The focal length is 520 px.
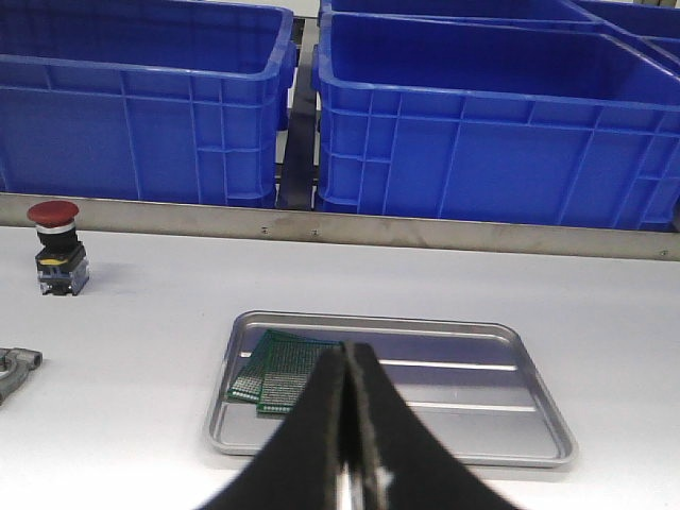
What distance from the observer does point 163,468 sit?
312 mm

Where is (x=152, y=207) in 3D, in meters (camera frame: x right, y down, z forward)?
(-0.200, -0.038, 0.571)

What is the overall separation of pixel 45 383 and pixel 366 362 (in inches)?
13.53

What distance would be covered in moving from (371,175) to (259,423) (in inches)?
11.95

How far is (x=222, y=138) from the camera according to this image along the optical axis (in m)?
0.533

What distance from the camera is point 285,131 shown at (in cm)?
77.1

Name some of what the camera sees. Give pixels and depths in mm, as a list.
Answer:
- grey metal tray (457, 408): 373 mm

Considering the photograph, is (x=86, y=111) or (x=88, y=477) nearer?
(x=88, y=477)

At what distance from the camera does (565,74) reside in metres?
0.803

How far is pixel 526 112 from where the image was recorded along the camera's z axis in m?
0.521

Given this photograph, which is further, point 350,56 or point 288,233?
point 350,56

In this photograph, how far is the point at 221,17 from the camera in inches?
29.65

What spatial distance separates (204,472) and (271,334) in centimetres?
13.5

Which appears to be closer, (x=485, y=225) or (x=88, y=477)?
(x=88, y=477)

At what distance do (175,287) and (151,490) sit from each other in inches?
8.60

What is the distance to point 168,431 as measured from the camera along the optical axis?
0.337 metres

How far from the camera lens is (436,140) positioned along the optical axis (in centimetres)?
53.9

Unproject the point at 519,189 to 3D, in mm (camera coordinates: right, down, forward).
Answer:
(199, -58, 574)
